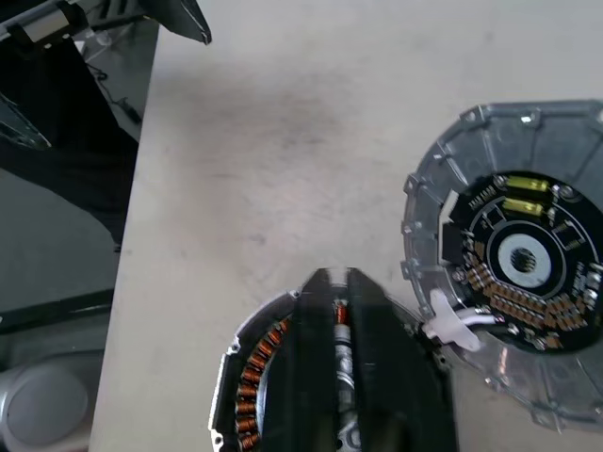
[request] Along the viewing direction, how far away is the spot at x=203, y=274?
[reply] 20.9 centimeters
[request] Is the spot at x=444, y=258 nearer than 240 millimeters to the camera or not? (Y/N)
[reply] Y
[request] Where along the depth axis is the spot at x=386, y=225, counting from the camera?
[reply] 20.2 centimeters
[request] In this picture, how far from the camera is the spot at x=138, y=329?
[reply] 19.8 centimeters
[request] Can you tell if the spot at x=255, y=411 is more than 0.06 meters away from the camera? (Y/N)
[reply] Y
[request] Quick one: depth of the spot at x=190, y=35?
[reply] 17.5 centimeters
